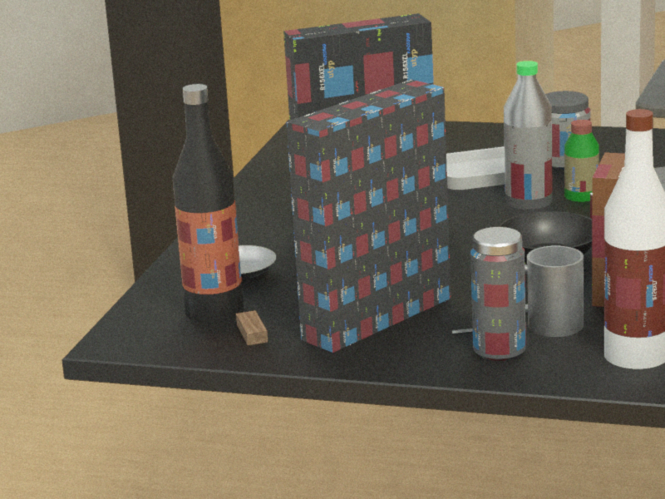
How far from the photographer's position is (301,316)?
2.143 meters

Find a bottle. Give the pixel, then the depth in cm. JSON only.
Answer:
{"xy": [580, 161], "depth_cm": 252.4}

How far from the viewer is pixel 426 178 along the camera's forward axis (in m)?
2.160

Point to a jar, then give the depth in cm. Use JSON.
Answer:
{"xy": [498, 293], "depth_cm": 203.5}

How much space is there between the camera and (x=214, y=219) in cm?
217.1

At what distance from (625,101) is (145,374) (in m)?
2.898

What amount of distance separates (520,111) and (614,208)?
1.709 feet

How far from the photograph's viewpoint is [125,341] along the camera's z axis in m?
2.184

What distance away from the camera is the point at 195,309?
2.222 m

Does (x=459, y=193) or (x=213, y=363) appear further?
(x=459, y=193)

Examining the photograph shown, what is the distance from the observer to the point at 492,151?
2.727 m

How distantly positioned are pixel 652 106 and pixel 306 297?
6.844ft

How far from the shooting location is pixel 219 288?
2.206m

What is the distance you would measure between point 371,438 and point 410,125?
1552 millimetres

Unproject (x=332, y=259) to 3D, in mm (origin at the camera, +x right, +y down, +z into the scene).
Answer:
(-1, 12, 2079)

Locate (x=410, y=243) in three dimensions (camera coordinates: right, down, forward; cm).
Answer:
(9.7, -0.8, 216.9)

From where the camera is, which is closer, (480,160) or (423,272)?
(423,272)

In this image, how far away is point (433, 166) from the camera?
7.100 ft

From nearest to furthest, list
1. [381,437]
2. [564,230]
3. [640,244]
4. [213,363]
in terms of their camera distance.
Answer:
[640,244] → [213,363] → [564,230] → [381,437]
